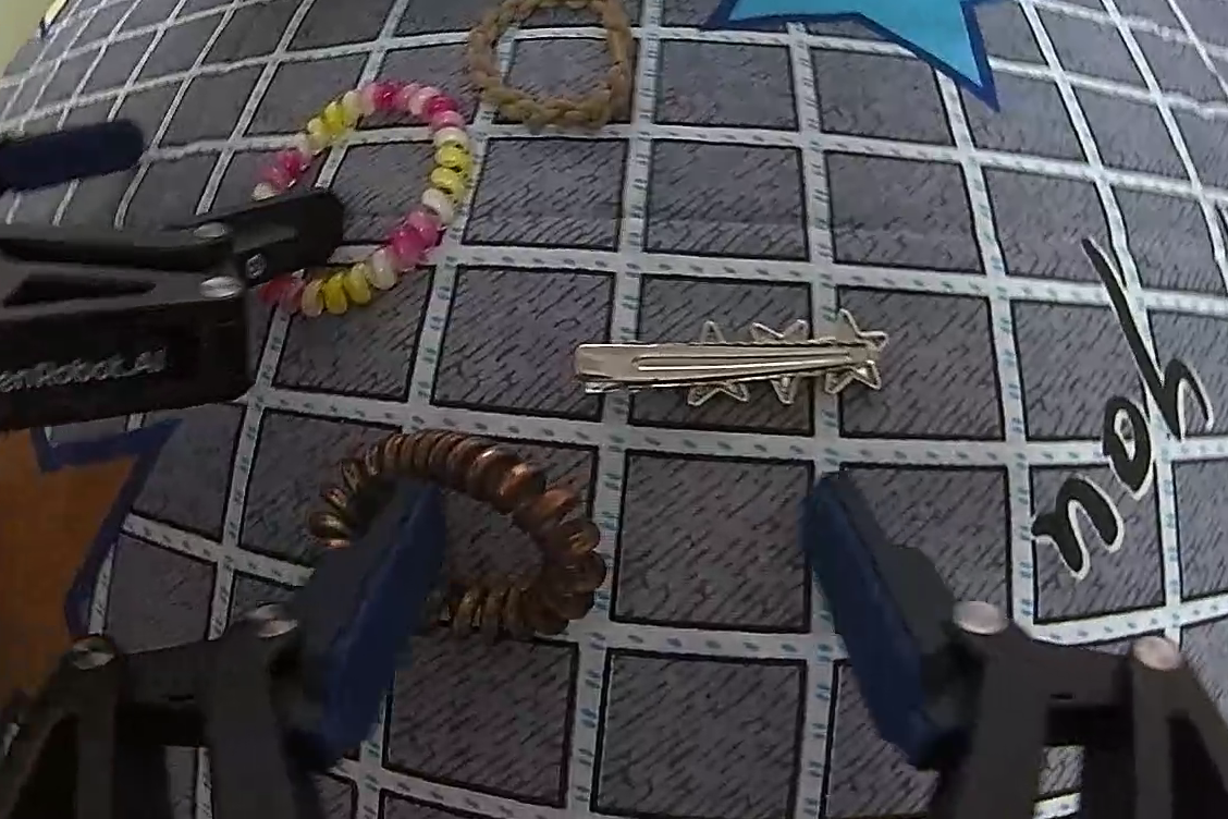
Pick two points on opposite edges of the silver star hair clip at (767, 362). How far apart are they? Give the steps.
True size ≈ 6.2 cm
Edge pixels: (578, 379), (881, 352)
Size in the image = √((881 − 578)² + (379 − 352)²) = 304 px
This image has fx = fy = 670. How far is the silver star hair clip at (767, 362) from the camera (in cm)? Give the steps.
Depth = focal length × true size / size in the image = 670 × 6.2 / 304 = 13.7 cm
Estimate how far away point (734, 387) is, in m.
0.134
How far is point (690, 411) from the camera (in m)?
0.135
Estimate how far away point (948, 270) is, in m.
0.142
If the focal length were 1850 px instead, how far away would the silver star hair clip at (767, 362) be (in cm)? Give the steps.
Depth = focal length × true size / size in the image = 1850 × 6.2 / 304 = 37.7 cm
